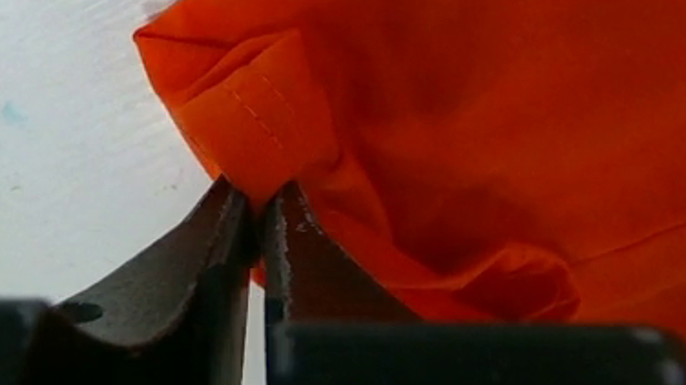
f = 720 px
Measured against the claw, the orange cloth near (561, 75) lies right.
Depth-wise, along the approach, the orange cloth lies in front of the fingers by 1.8 cm.
